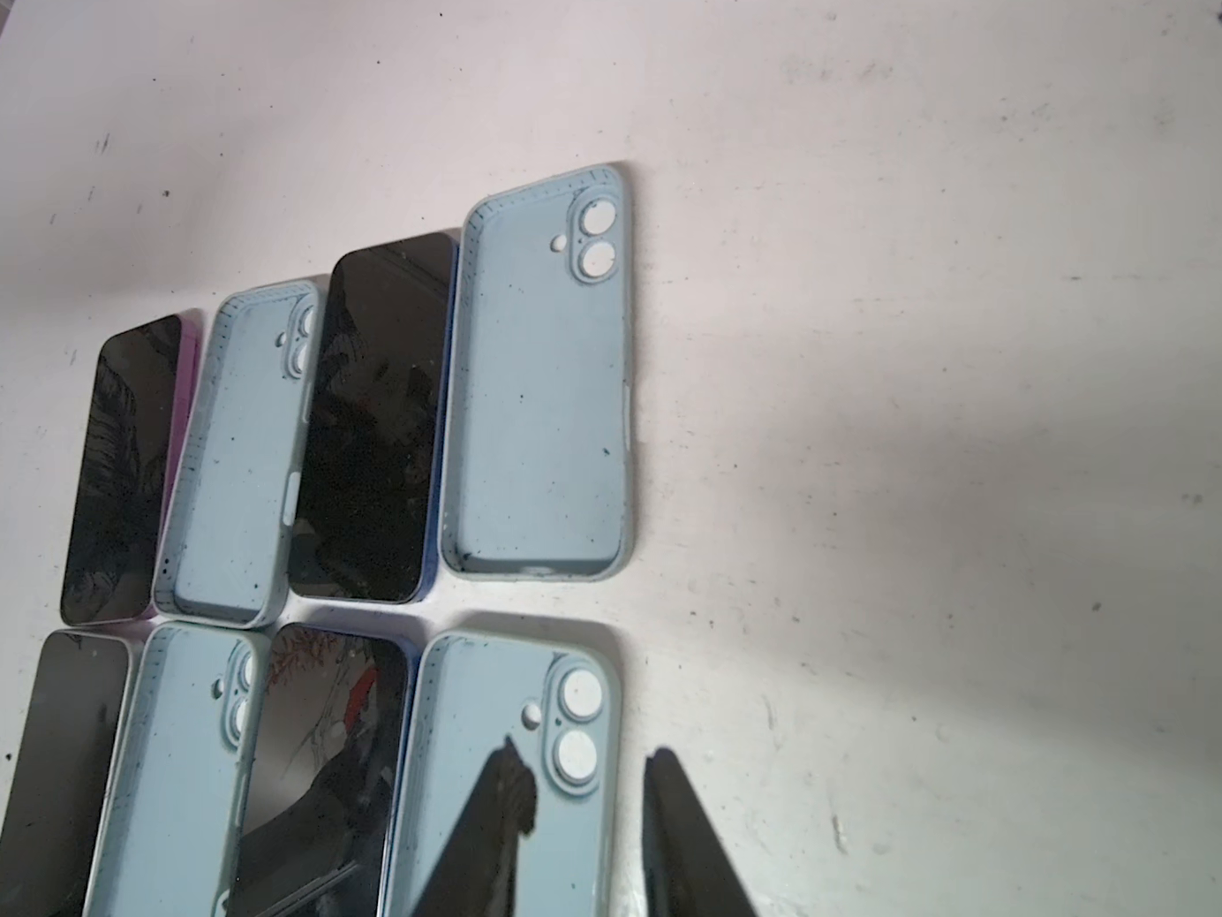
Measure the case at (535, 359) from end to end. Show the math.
True span ≈ 15.5 cm
Edge pixels: (534, 577), (536, 184)
Apparent span = √((536 − 534)² + (577 − 184)²) = 393 px
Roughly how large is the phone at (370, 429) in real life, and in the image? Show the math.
True span ≈ 14.9 cm
Edge pixels: (359, 599), (383, 245)
Apparent span = √((383 − 359)² + (599 − 245)²) = 355 px
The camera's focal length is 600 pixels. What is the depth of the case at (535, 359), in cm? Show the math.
Depth = focal length × true span / apparent span = 600 × 15.5 / 393 = 23.7 cm
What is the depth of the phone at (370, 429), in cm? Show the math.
Depth = focal length × true span / apparent span = 600 × 14.9 / 355 = 25.2 cm
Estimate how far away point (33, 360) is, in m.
0.38
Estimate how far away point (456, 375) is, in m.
0.25
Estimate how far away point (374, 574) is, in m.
0.24
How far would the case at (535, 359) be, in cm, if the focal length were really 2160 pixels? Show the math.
Depth = focal length × true span / apparent span = 2160 × 15.5 / 393 = 85.2 cm
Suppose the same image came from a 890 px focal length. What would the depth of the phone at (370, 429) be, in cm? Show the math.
Depth = focal length × true span / apparent span = 890 × 14.9 / 355 = 37.4 cm
